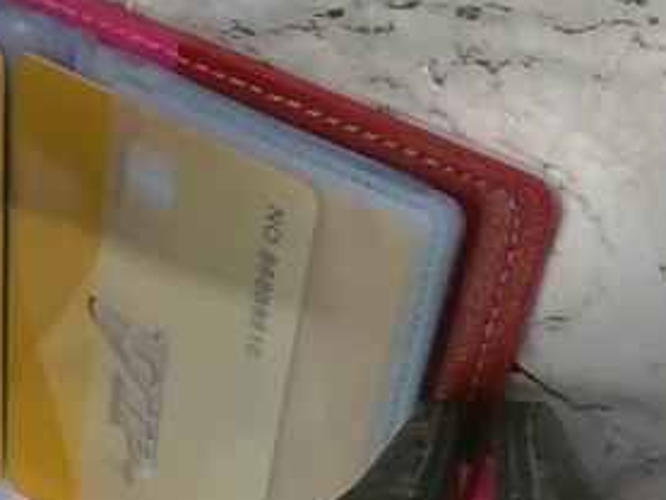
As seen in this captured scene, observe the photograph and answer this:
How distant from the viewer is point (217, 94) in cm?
15.3

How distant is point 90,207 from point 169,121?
2.1cm

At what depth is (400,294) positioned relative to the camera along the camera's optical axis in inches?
5.57

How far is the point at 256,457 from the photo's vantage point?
0.166 meters

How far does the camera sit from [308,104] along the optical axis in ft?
0.483

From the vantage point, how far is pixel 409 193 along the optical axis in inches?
5.42

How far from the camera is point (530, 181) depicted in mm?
133

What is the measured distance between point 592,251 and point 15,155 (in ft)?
0.290

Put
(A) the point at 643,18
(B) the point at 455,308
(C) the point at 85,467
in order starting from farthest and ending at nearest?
(C) the point at 85,467, (B) the point at 455,308, (A) the point at 643,18

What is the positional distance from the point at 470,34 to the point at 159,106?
0.046 metres

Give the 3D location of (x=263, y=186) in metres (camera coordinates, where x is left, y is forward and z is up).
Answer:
(0.009, 0.147, 0.009)

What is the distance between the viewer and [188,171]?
153 millimetres

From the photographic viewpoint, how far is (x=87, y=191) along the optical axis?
16.4cm

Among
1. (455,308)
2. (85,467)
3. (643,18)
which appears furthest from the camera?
(85,467)

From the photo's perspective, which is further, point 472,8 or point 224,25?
point 224,25

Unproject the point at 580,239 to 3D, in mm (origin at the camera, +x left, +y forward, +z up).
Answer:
(-33, 134, 1)

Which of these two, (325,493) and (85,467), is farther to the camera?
(85,467)

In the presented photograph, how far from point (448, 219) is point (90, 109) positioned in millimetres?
56

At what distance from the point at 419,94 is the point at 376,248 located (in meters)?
0.021

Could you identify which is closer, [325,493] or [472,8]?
[472,8]

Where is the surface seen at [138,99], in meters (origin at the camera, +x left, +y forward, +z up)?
(0.026, 0.154, 0.021)

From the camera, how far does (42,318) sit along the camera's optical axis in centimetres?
17.7
